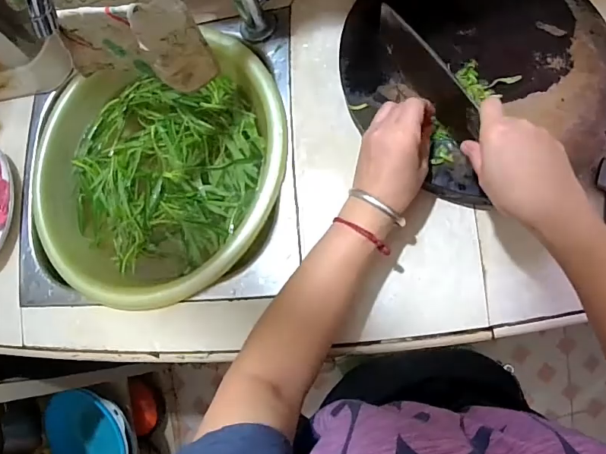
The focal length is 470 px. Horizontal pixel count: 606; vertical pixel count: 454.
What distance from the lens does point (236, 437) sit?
1.000ft

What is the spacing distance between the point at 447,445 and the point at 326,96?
0.40 meters

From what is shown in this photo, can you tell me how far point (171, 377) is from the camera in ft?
4.51

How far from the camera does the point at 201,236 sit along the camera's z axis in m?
0.58

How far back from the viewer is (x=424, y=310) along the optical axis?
18.52 inches

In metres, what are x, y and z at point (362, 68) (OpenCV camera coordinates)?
(0.063, -0.178, 0.498)

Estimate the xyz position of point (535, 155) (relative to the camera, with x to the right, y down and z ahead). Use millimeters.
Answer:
(174, -54, 316)

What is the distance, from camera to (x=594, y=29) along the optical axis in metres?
0.45

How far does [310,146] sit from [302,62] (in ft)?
0.37

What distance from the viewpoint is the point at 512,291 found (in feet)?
1.51

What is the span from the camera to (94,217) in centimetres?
62.3

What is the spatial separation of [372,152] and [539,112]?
0.660 ft

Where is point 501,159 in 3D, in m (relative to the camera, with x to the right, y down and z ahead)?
(0.147, -0.051, 0.323)

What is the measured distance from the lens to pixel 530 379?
4.051ft

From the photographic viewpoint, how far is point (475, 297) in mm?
467
